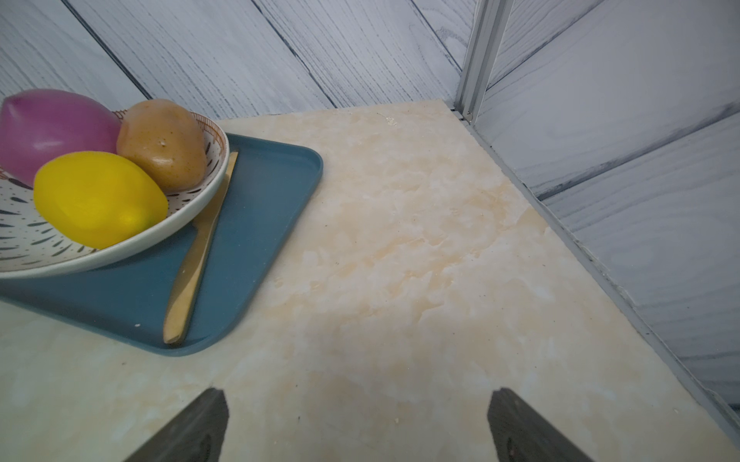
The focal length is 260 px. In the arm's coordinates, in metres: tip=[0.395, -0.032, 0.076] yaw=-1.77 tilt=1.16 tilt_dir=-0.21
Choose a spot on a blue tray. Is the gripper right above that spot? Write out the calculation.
Blue tray: pixel (111, 300)
Where the gripper would land: (365, 419)
Offset right in the image ≈ -0.177 m
Offset up in the image ≈ 0.062 m
Image right, in the arm's axes = (cos(yaw), sin(yaw)) = (cos(-1.77), sin(-1.77)) = (-0.198, -0.980)
Image up, in the arm's axes = (-sin(yaw), cos(yaw)) = (0.980, -0.198)
Move = offset right × image right + offset up × image up = -0.177 × (-0.198, -0.980) + 0.062 × (0.980, -0.198) = (0.096, 0.161) m
Goal = tip + move = (0.395, -0.032) + (0.096, 0.161) = (0.491, 0.129) m
Distance to move = √(0.096² + 0.161²) = 0.187 m
Lined up (within 0.02 m)? 0.187 ≥ 0.02, so no
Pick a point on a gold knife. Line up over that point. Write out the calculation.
Gold knife: pixel (186, 283)
Where the gripper would land: (365, 419)
Offset right in the image ≈ -0.128 m
Offset up in the image ≈ 0.073 m
Image right, in the arm's axes = (cos(yaw), sin(yaw)) = (cos(-1.77), sin(-1.77)) = (-0.198, -0.980)
Image up, in the arm's axes = (-sin(yaw), cos(yaw)) = (0.980, -0.198)
Move = offset right × image right + offset up × image up = -0.128 × (-0.198, -0.980) + 0.073 × (0.980, -0.198) = (0.097, 0.111) m
Goal = tip + move = (0.395, -0.032) + (0.097, 0.111) = (0.492, 0.079) m
Distance to move = √(0.097² + 0.111²) = 0.147 m
Lined up before the move (within 0.02 m)? 0.147 ≥ 0.02, so no
